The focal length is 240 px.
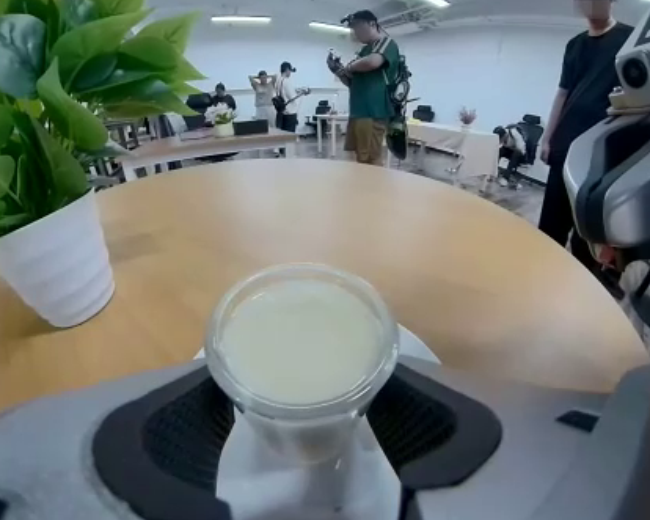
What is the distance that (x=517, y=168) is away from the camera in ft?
10.259

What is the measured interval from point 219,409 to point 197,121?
3061 millimetres

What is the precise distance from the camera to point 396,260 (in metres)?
0.248

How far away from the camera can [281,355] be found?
64mm

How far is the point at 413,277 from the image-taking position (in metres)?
0.224

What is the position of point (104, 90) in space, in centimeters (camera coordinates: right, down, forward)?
(-16.3, -12.5, 10.7)

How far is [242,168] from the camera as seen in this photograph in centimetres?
56.0

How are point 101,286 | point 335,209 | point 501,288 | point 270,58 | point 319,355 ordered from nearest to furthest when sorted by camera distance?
point 319,355 < point 101,286 < point 501,288 < point 335,209 < point 270,58

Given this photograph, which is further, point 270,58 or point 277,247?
point 270,58

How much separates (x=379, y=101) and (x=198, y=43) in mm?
4851

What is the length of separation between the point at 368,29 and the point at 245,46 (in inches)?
169.88

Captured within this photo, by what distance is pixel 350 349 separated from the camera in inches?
2.62

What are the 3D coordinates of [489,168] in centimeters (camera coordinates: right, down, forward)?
(198.9, -104.7, 246.0)

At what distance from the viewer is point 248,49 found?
383.1 cm

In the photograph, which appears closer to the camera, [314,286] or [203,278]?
[314,286]

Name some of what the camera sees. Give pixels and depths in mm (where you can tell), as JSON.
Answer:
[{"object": "cup", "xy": [302, 346], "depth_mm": 66}, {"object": "dish", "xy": [421, 349]}]

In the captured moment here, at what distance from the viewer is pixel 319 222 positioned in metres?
0.313

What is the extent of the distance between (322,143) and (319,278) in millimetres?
5173
